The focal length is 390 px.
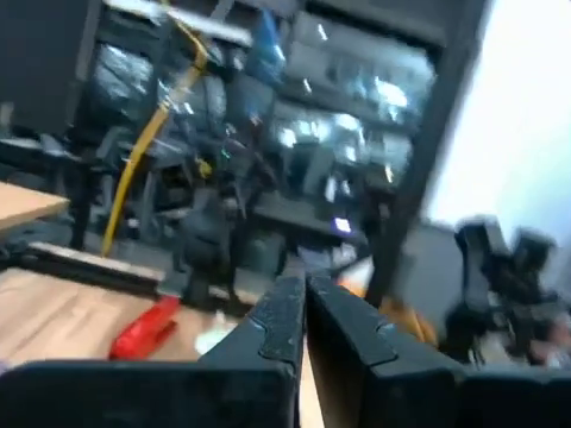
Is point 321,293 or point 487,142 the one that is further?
point 487,142

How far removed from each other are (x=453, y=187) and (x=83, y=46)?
302.6 cm

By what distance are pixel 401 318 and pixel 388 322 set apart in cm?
130.0

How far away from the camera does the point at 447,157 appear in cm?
284.3

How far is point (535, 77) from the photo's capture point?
275.5cm

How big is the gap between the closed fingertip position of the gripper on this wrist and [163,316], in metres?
0.540

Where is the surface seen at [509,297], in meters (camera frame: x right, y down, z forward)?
(0.444, 0.168, 0.793)

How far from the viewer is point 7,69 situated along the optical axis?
277.4 centimetres

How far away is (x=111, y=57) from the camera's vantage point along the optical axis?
307.1 centimetres

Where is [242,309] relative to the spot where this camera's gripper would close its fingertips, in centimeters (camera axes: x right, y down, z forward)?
(-9.6, 18.4, 70.4)

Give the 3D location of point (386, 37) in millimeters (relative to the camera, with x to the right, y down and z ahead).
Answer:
(850, -1509, 3354)

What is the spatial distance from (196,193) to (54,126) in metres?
3.025

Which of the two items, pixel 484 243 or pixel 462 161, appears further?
pixel 462 161

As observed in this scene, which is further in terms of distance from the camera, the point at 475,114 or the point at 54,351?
the point at 475,114

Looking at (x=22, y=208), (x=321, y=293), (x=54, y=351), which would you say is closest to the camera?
(x=321, y=293)

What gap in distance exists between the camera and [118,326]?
623 millimetres

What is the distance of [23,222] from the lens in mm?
851

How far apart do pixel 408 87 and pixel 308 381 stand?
10.699 feet

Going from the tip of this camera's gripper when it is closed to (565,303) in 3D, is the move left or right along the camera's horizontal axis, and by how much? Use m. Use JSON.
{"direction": "right", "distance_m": 0.492}

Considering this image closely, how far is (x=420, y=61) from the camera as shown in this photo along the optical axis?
3.363 metres

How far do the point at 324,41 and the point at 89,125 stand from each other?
2.149 m

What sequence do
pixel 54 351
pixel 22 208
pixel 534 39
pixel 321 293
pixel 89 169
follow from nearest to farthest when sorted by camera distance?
pixel 321 293, pixel 54 351, pixel 22 208, pixel 89 169, pixel 534 39

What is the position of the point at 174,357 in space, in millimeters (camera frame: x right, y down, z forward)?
(-172, 221, 578)

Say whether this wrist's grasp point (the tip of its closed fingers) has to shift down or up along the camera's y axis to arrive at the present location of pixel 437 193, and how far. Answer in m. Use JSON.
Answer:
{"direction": "up", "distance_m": 0.171}

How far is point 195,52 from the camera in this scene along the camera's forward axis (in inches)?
49.24

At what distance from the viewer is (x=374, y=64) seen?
340.6cm

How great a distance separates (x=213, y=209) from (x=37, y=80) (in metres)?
3.086
